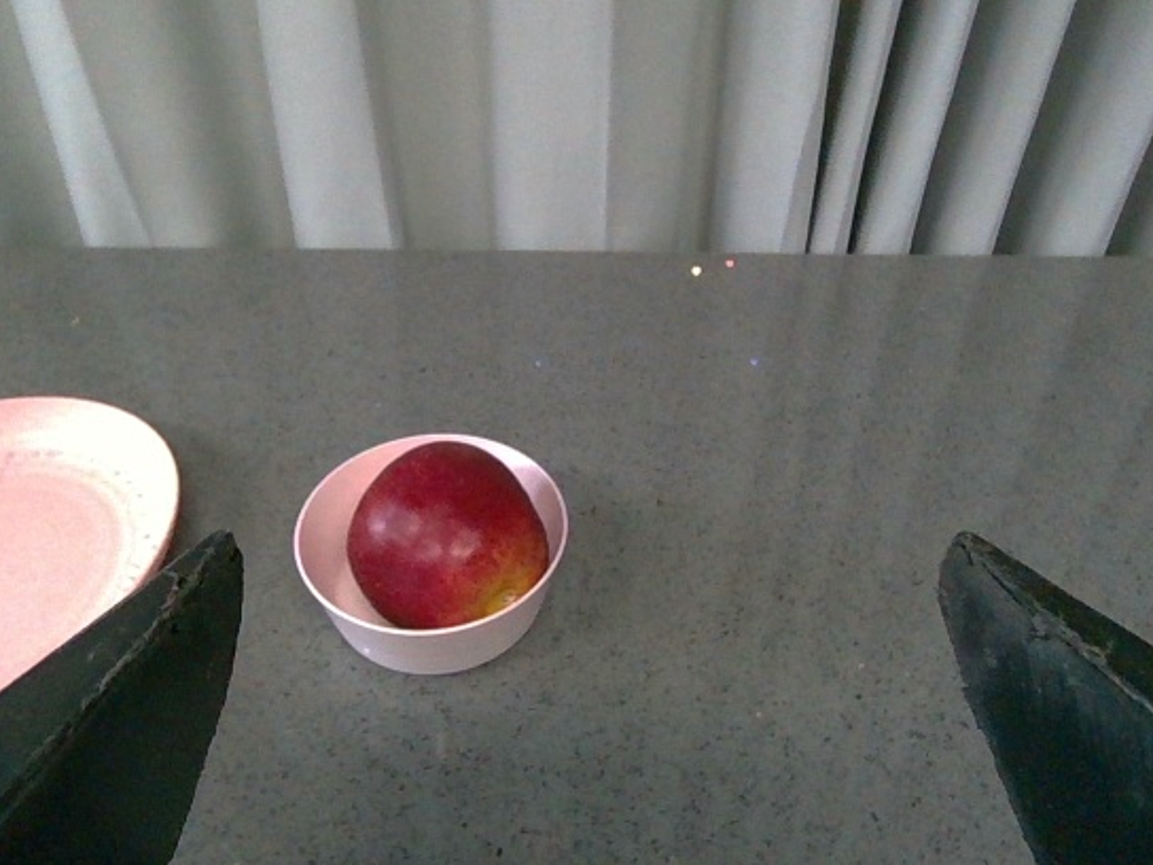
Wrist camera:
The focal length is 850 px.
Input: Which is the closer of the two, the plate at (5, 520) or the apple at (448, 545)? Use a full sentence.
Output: In this photo, of the plate at (5, 520) and the apple at (448, 545), the one closer to the camera is the apple.
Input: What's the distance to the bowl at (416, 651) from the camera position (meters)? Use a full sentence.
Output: The depth of the bowl at (416, 651) is 0.35 meters.
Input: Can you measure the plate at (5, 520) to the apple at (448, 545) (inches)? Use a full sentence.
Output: Taking depth into account, the plate at (5, 520) and the apple at (448, 545) are 10 inches apart.
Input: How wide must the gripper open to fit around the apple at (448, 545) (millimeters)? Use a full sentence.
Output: Edge to edge, the apple at (448, 545) spans 82 millimeters.
